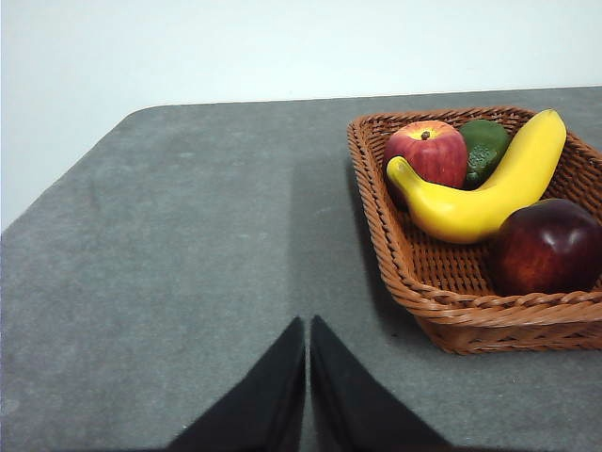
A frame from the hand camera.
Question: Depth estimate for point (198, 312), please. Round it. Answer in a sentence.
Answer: Point (198, 312) sits 29 cm from the camera.

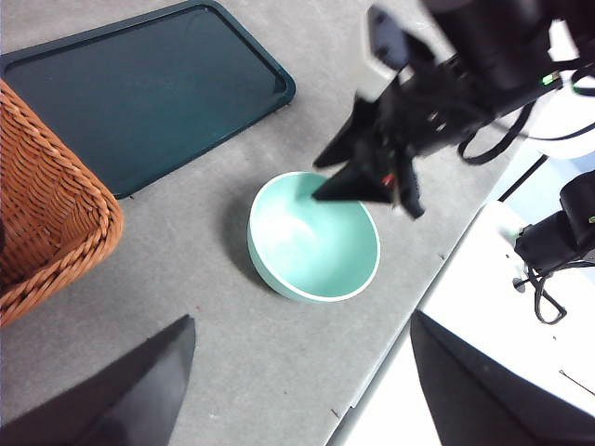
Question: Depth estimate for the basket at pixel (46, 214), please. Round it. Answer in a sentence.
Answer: The basket at pixel (46, 214) sits 31 cm from the camera.

